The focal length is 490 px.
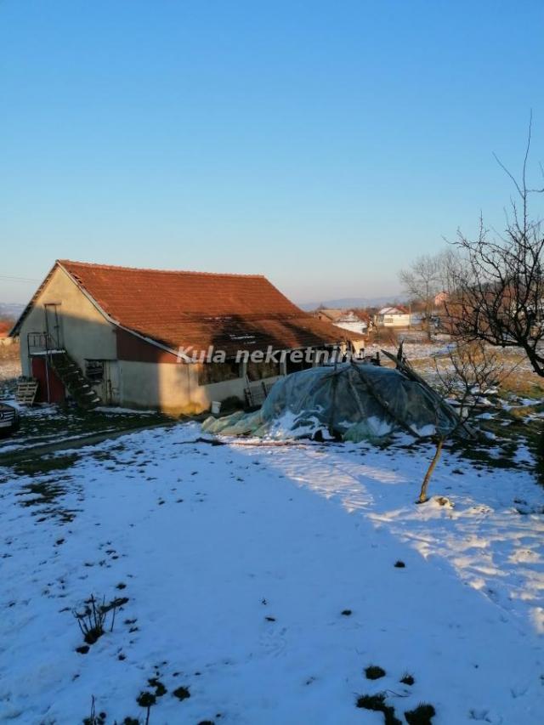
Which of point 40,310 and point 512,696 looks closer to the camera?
point 512,696

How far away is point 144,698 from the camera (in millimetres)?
4355

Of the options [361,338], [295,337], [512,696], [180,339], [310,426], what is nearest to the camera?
[512,696]

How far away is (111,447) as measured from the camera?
47.6ft

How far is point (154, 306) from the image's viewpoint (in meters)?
24.5

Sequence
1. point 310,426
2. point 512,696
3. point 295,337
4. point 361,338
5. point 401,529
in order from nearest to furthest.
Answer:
point 512,696
point 401,529
point 310,426
point 295,337
point 361,338

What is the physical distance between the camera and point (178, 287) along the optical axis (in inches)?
1083

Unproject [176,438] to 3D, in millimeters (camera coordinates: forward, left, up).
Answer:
(15383, 2976, -2381)

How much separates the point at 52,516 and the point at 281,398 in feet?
29.3

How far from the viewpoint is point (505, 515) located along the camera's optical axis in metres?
8.18

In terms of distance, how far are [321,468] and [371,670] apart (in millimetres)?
6771

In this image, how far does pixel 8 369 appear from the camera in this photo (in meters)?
39.3

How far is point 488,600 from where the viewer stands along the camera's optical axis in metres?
5.68

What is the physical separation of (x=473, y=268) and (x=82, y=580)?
7082mm

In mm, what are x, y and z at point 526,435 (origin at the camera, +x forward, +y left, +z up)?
(14852, -7649, -2196)

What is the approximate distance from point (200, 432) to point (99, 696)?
11.8 m

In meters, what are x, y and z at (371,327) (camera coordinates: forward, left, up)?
(73.19, -14.66, 5.16)

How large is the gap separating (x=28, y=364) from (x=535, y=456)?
915 inches

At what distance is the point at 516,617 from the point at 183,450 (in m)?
9.92

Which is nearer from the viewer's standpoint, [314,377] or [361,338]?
[314,377]

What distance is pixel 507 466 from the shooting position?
38.0ft

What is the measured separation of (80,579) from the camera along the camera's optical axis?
6.46m

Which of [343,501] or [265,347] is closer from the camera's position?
[343,501]
